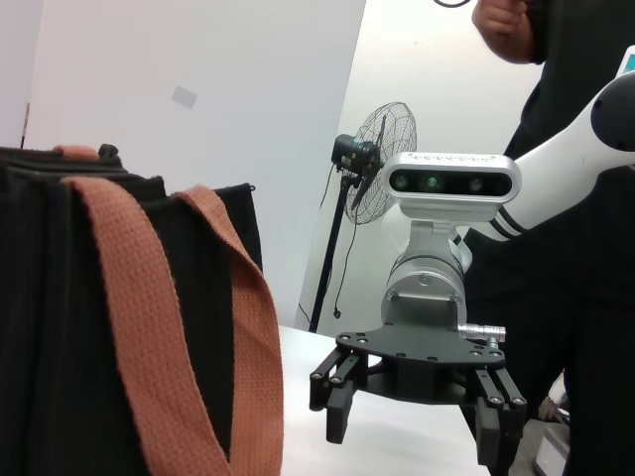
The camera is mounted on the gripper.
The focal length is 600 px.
What is the direct line distance between pixel (355,193) and pixel (452,425)?
(A) 0.42m
(B) 0.19m
(C) 2.02m
(D) 0.92m
C
the camera and pixel (495,122) more than 1.3m apart?
(A) Yes
(B) No
A
Depth-wise, which is further back, pixel (397,129) or pixel (452,425)?
(A) pixel (397,129)
(B) pixel (452,425)
A
Which has the larger distance to the camera, pixel (355,193) or pixel (350,17)?
(A) pixel (350,17)
(B) pixel (355,193)
B
What's the depth of pixel (357,302) in this frame?
(A) 5.53m
(B) 2.75m
B
